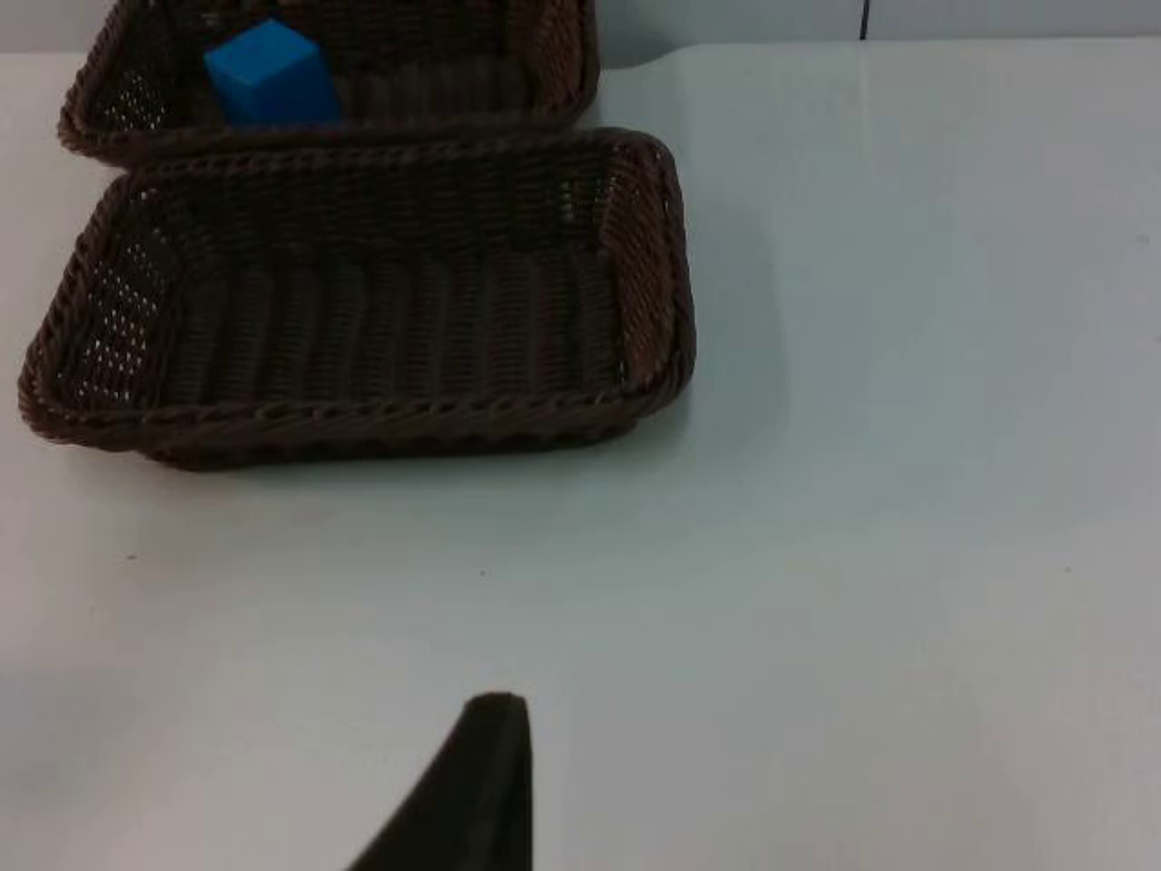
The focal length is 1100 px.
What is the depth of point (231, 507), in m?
0.507
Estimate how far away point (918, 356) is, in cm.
53.0
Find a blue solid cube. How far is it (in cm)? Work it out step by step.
Pixel: (267, 73)
Edge pixels: (222, 102), (323, 62)
Size in the image = √((323 − 222)² + (102 − 62)²) = 109 px
True size ≈ 6.2 cm
Depth = focal length × true size / size in the image = 1100 × 6.2 / 109 = 62.6 cm
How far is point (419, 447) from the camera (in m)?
0.502
